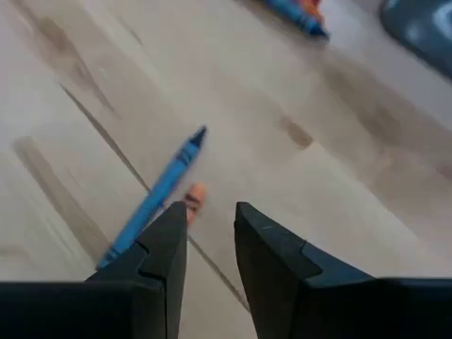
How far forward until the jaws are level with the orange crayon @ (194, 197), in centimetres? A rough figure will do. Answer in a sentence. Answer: Depth-wise, along the approach, the orange crayon @ (194, 197) lies in front of the fingers by 5 cm.
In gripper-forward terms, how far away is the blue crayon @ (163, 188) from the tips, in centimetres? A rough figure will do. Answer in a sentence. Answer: The blue crayon @ (163, 188) lies ahead of the gripper tips, along the gripper axis, by 5 cm.
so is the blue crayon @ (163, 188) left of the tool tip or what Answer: Yep
